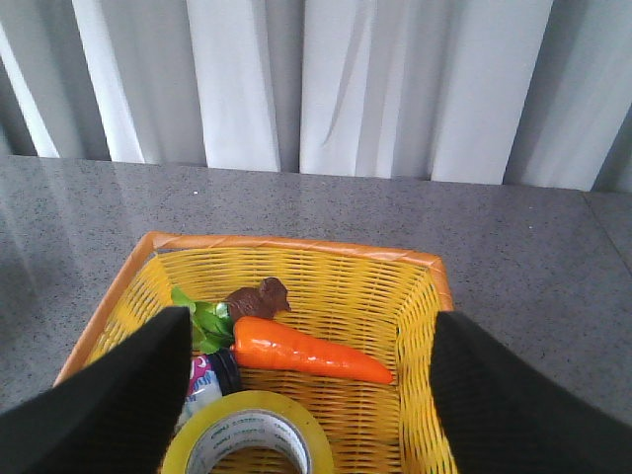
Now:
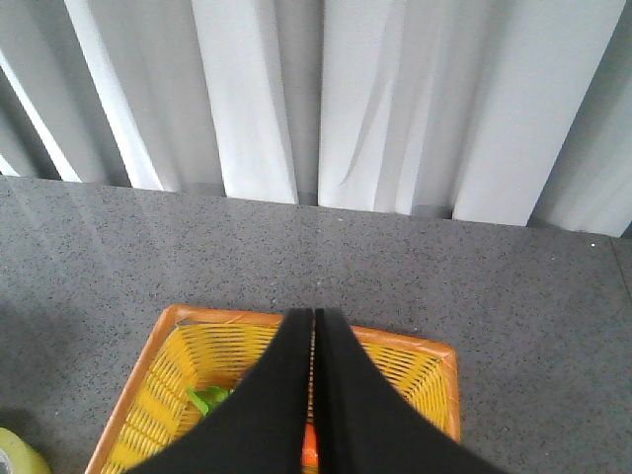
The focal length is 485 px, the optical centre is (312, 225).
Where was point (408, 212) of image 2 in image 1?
[388, 176]
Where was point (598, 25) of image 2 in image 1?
out of view
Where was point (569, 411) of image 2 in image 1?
[565, 327]
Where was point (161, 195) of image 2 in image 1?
[142, 166]
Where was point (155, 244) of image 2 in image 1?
[136, 205]
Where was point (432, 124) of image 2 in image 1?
[408, 75]
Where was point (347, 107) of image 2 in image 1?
[328, 52]
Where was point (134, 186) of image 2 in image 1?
[114, 159]
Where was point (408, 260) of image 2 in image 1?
[392, 212]
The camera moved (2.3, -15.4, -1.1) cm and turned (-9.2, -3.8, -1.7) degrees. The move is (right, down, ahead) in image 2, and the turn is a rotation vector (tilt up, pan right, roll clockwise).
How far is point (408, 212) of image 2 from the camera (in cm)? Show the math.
In image 1: (388, 176)
Lens distortion: small
With the camera's turn undone = (388, 176) rotated by (9.2, 3.8, 1.7) degrees = (427, 97)
Disparity in y = 97 - 212 = -115 px
Pixels from centre = 97 - 225 = -128 px
Depth = (focal length * move down - pixels from centre * move ahead) / disparity = (485 * (-15.4) - (-128) * (-1.1)) / (-115) = (-7469 - 140.8) / (-115) = -7609.8 / (-115) = 66.2 cm
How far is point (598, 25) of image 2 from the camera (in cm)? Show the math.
In image 1: out of view, so can't triangulate
Depth by eye ≈ 42.4 cm
